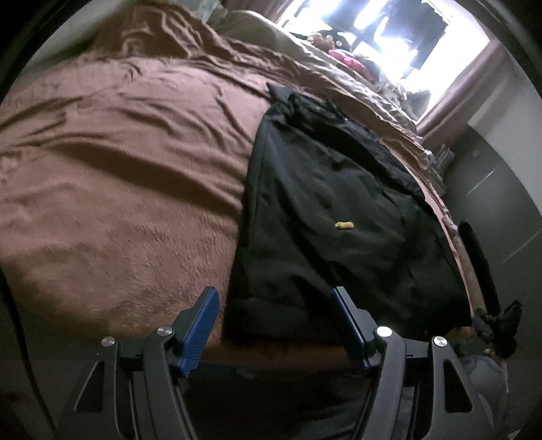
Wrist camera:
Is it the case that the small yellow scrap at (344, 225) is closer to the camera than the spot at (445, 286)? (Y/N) Y.
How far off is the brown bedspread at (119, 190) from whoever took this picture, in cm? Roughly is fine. Roughly 14cm from the viewpoint.
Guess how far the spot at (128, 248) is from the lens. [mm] Roughly 118mm from the viewpoint.
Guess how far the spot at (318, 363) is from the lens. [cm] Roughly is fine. It's roughly 14cm from the lens.
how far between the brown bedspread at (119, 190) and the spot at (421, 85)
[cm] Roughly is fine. It's about 263cm.
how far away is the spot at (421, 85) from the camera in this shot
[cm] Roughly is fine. I'd estimate 135cm.
